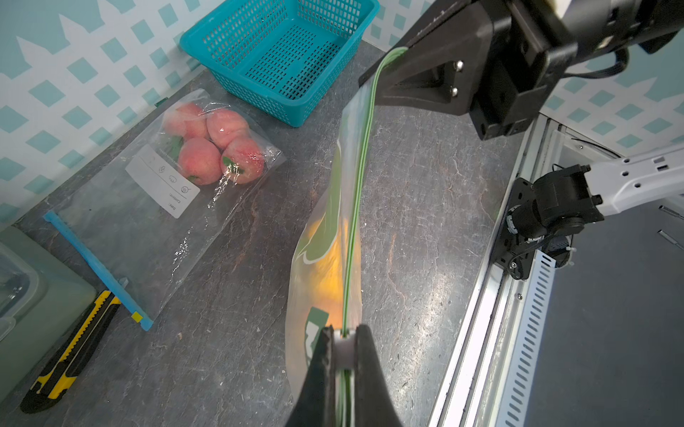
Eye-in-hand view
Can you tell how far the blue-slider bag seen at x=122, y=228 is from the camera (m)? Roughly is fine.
Approximately 0.40 m.
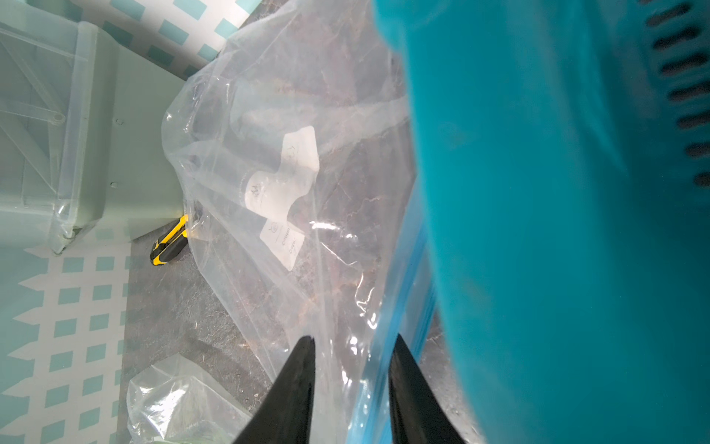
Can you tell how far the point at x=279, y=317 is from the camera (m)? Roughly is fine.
Approximately 0.21 m.
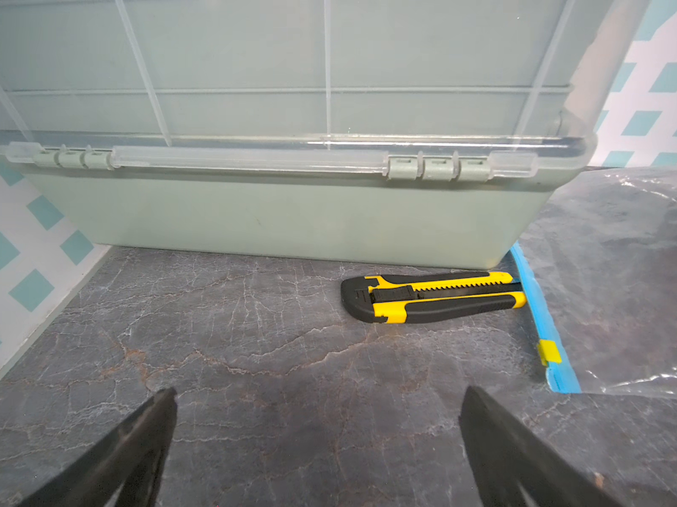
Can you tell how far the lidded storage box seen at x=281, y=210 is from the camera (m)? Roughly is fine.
Approximately 0.21 m.
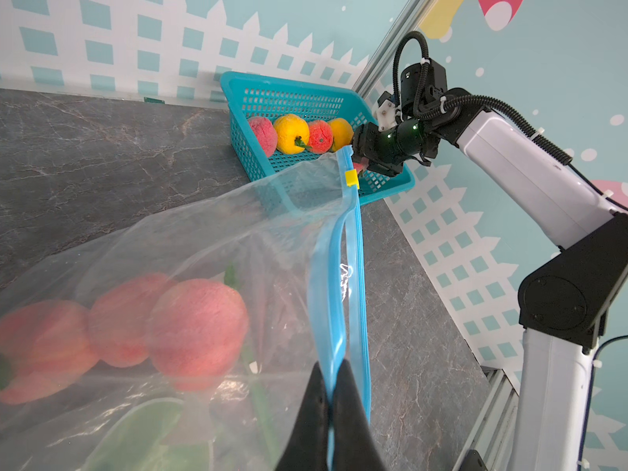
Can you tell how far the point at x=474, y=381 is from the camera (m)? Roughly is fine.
Approximately 0.53 m.
